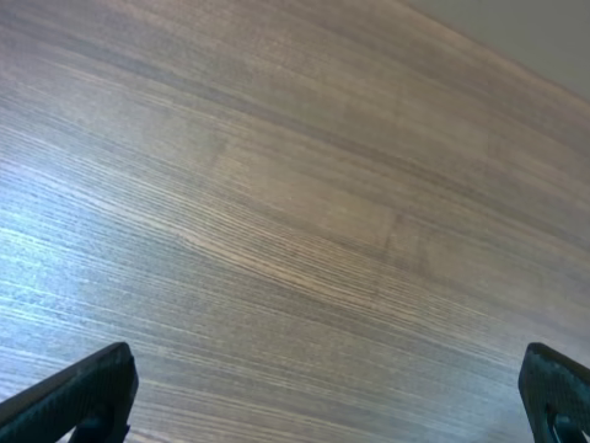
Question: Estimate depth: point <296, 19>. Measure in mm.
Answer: 422

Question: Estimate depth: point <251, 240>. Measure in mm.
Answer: 320

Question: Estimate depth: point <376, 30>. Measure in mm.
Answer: 446

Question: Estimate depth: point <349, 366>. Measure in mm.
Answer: 302

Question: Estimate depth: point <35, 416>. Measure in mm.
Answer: 68

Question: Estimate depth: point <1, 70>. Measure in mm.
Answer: 325

